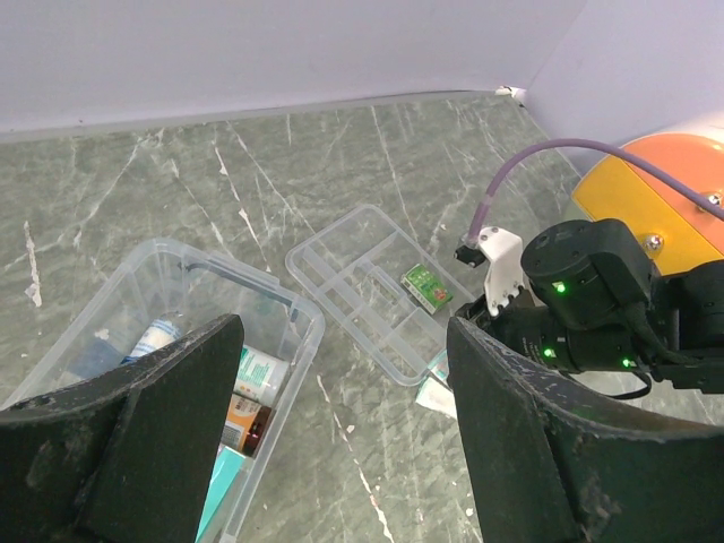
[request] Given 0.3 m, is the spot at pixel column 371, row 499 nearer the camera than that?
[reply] No.
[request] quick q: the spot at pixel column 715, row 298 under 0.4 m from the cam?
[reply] Yes.
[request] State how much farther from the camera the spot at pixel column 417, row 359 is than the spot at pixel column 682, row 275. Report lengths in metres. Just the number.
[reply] 0.181
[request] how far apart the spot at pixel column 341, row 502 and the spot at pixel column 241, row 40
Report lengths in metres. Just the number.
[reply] 0.551
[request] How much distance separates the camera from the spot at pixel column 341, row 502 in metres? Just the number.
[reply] 0.406
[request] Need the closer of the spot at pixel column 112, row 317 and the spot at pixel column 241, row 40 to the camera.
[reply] spot at pixel column 112, row 317
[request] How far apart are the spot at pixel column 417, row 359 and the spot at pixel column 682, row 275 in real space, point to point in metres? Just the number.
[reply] 0.266
